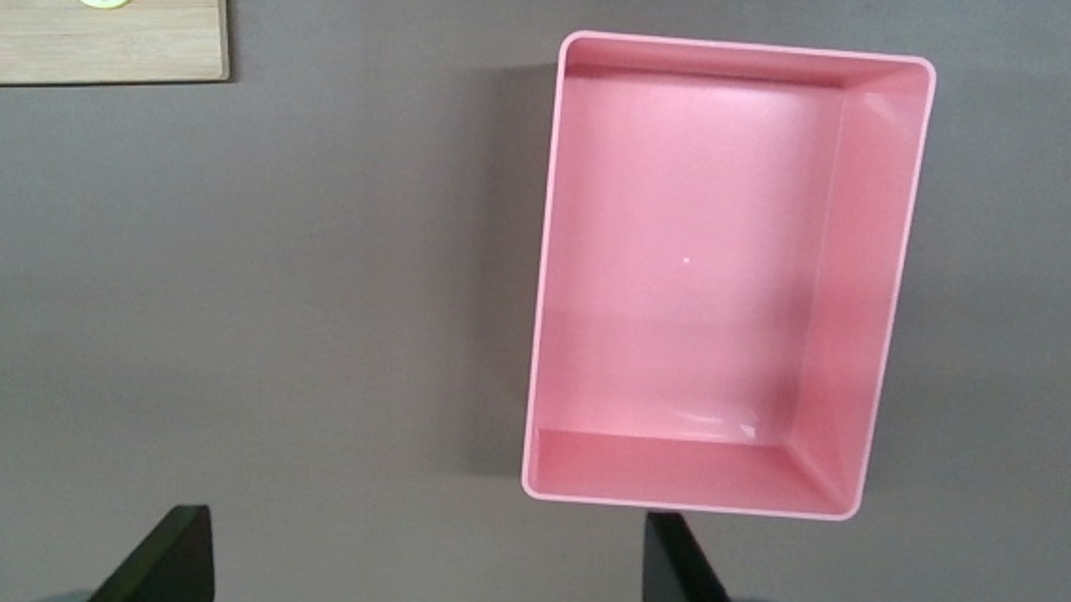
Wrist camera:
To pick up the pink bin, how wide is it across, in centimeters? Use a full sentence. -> The real-world width of the pink bin is close to 25.4 cm.
